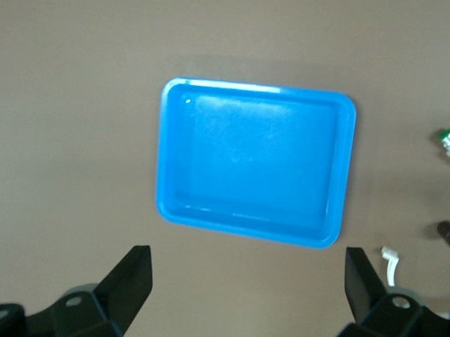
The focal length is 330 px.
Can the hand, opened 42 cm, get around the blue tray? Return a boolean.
true
